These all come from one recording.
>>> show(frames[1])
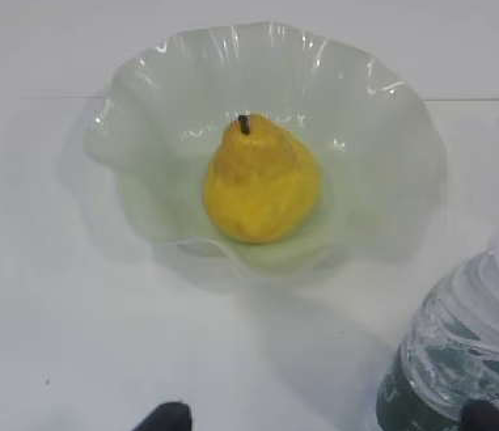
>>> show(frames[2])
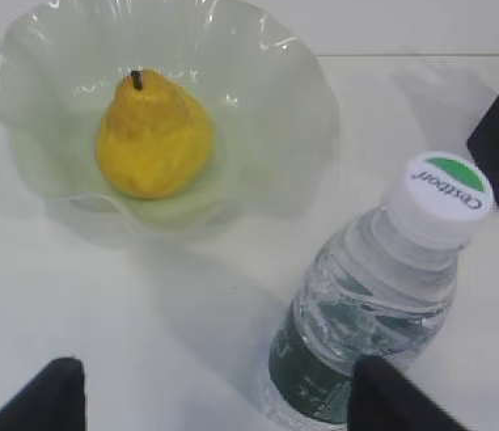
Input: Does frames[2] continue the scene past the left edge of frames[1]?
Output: no
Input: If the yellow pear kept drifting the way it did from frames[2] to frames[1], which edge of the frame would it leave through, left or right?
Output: right
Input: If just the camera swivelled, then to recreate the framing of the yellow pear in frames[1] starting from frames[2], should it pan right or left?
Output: left
